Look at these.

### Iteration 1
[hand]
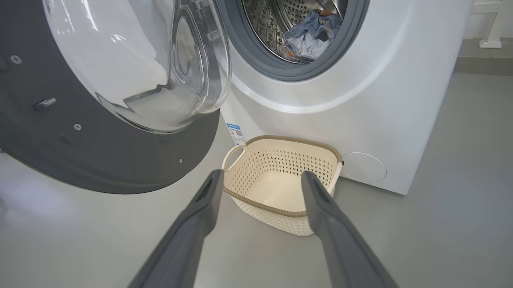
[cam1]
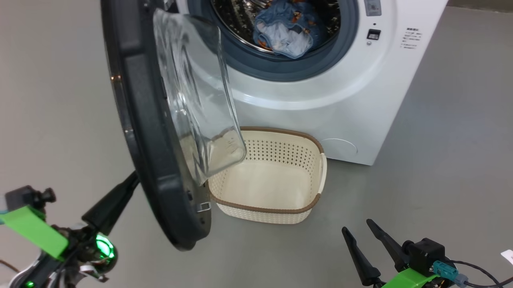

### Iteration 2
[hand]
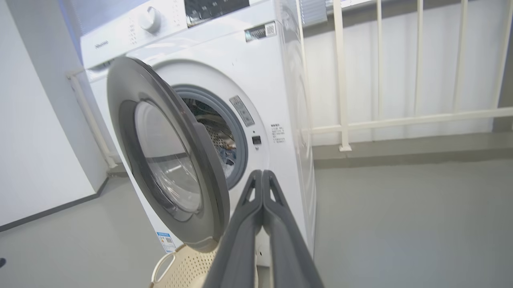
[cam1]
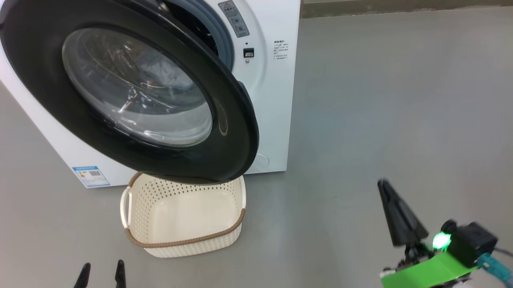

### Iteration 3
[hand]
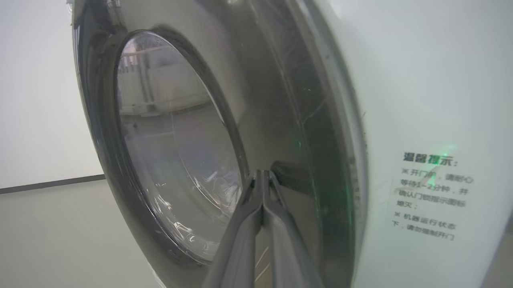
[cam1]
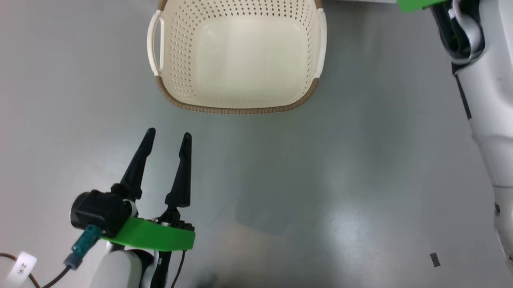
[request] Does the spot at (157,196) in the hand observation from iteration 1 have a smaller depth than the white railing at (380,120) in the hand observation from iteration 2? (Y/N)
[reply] Y
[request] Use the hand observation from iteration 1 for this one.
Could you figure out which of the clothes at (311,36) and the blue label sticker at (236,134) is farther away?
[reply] blue label sticker
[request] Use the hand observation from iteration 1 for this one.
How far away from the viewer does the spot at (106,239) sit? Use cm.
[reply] 61.3
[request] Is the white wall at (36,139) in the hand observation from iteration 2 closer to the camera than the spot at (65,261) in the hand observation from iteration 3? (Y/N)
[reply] N
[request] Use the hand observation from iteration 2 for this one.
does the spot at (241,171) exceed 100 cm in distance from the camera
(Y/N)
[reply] N
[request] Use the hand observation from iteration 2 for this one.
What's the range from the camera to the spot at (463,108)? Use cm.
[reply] 106.3
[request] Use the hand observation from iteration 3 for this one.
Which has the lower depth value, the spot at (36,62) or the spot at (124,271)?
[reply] spot at (124,271)
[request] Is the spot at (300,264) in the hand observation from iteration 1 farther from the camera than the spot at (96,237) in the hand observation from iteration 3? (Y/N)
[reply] N
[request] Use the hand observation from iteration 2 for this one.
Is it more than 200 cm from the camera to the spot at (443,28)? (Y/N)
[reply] N
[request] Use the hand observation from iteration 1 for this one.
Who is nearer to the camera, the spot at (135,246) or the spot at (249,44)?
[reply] spot at (249,44)
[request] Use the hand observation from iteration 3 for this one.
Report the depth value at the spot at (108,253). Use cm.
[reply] 68.6
